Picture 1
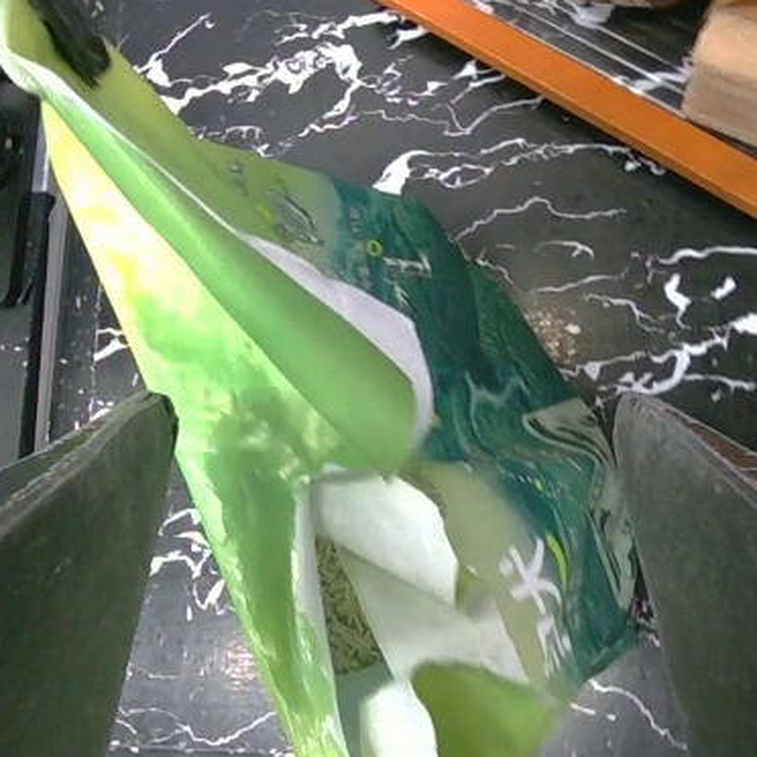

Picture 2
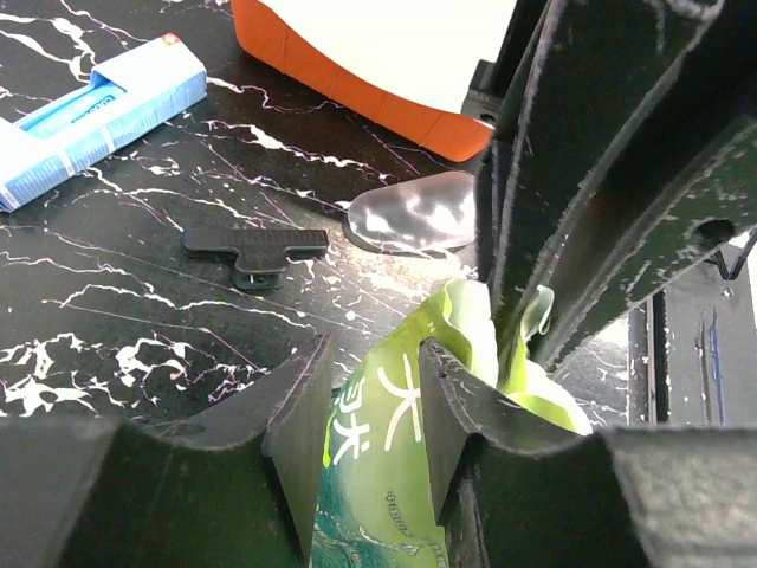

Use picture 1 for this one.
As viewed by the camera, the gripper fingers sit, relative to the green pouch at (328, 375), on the right.
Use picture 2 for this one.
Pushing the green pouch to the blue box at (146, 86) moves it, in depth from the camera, farther
